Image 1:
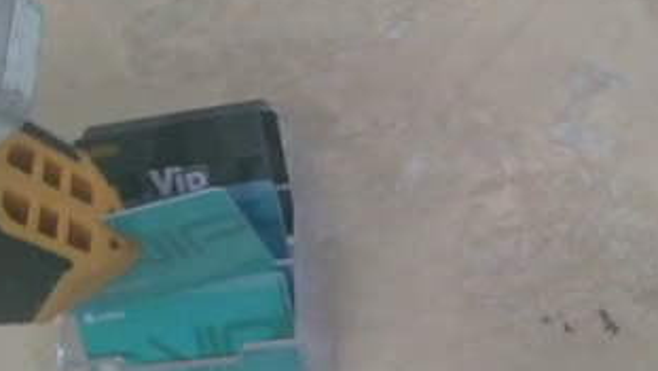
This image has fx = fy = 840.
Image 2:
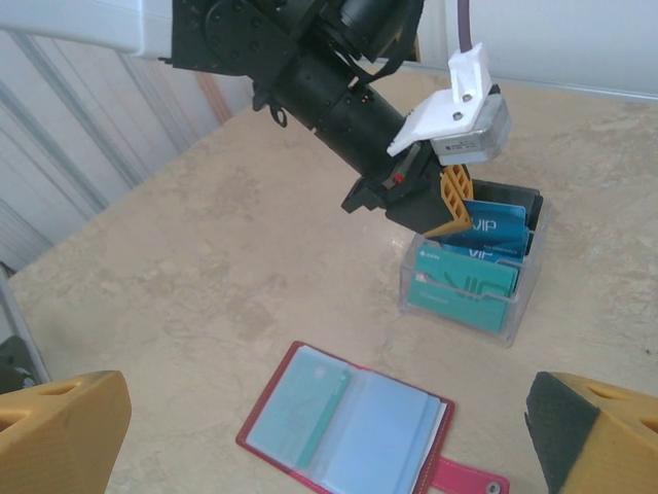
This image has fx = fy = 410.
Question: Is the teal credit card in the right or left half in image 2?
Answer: Right.

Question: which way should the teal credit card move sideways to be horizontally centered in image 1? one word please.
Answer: Right.

